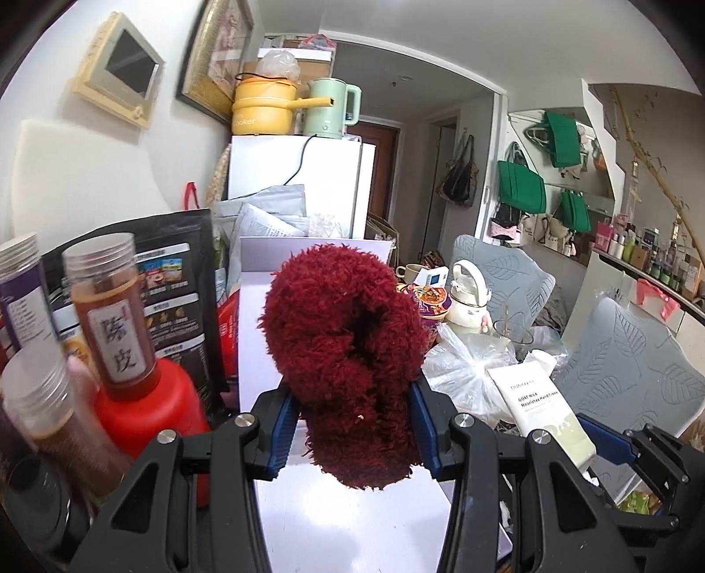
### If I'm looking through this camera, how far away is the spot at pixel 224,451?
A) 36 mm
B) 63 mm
B

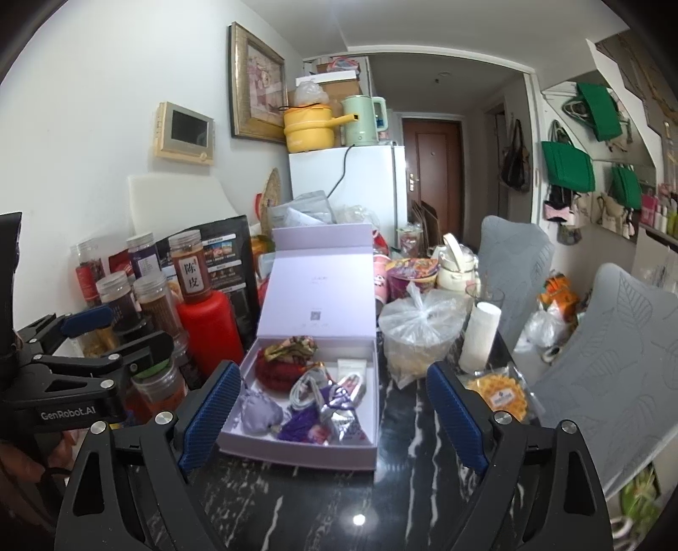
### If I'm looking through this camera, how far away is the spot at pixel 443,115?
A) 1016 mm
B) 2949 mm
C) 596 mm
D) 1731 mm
B

